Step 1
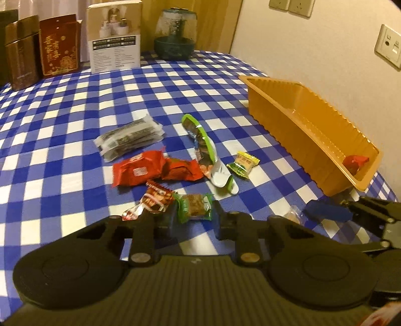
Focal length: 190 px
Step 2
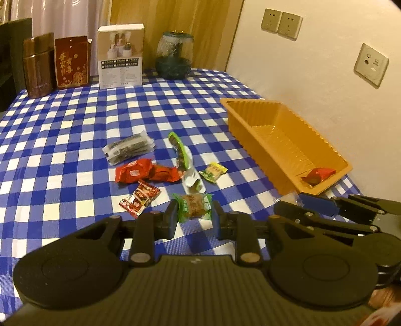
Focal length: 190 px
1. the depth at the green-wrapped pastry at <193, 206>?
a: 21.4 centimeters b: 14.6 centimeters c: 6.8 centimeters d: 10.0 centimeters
b
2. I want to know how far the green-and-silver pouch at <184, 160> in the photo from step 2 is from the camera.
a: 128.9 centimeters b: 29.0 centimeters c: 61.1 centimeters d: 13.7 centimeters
b
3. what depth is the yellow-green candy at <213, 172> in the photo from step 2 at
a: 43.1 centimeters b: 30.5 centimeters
b
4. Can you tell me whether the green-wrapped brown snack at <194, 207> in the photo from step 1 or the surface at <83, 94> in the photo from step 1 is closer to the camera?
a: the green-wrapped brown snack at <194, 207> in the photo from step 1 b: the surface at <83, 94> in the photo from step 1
a
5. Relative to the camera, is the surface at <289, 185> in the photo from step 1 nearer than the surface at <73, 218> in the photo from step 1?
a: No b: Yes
a
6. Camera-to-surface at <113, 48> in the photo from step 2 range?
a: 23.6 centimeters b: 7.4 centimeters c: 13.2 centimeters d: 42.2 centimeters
d
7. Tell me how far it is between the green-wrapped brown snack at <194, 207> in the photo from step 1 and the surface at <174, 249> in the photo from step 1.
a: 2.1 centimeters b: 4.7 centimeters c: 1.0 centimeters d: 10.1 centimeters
b
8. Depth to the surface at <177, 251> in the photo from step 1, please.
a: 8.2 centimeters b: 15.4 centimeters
b
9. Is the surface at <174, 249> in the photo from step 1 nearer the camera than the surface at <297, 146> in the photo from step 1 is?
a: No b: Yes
b
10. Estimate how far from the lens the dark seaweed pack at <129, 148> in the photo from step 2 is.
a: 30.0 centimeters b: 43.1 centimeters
a
